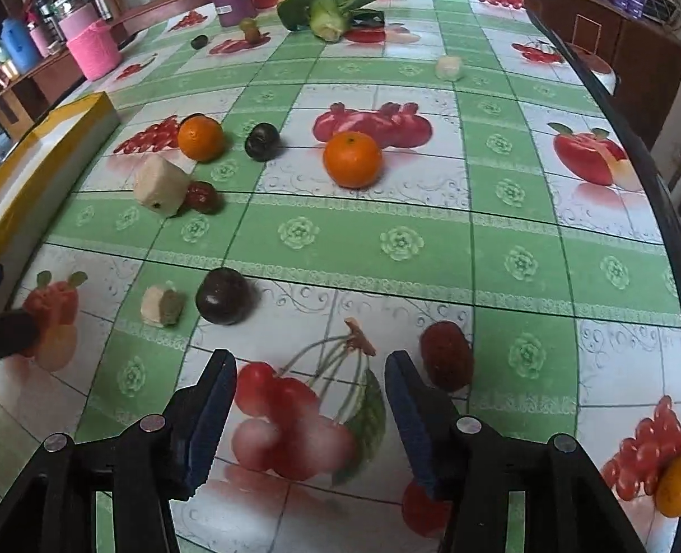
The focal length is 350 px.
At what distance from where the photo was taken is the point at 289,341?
157mm

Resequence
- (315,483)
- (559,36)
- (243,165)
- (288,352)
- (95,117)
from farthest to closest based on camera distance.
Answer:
1. (559,36)
2. (95,117)
3. (243,165)
4. (288,352)
5. (315,483)

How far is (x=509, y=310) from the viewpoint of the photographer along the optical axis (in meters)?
0.15

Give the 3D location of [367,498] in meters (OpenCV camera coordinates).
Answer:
(0.013, 0.090, 0.119)

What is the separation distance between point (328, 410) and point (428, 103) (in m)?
0.23

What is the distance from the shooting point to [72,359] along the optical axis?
15.9 cm

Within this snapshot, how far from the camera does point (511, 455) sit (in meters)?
0.07

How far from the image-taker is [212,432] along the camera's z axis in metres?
0.09

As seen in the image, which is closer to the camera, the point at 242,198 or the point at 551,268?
the point at 551,268

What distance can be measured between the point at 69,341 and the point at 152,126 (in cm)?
21.9

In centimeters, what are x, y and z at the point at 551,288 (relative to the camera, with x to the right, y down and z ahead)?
(11.1, 0.7, 15.6)

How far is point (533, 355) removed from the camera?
14.1cm

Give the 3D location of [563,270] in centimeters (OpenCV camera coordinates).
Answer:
(12.3, -0.2, 16.0)

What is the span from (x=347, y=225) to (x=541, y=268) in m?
0.11

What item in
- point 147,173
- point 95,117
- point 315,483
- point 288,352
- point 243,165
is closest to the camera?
point 315,483

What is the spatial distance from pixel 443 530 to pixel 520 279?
124 millimetres

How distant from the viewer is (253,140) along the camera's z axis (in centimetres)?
21.1

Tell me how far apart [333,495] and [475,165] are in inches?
7.94

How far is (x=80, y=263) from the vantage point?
0.644 feet

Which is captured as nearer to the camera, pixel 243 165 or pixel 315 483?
pixel 315 483

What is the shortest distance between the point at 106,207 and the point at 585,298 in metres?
0.33

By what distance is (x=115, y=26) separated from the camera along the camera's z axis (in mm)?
948

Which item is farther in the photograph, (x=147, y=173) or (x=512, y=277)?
(x=147, y=173)
